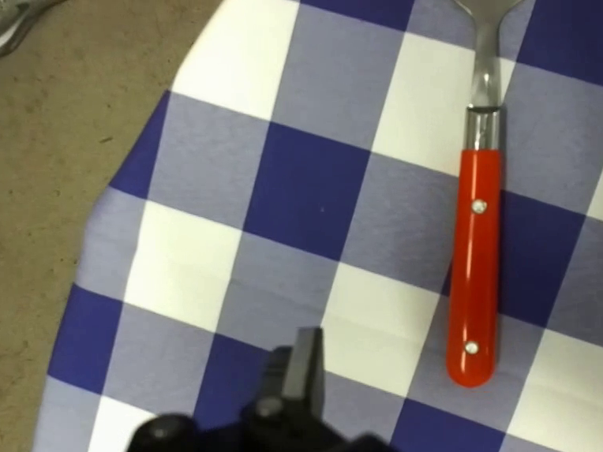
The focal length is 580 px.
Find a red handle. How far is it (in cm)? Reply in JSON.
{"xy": [477, 218], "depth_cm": 20.1}
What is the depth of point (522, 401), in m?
0.221
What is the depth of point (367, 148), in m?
0.216
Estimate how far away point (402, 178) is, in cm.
21.5
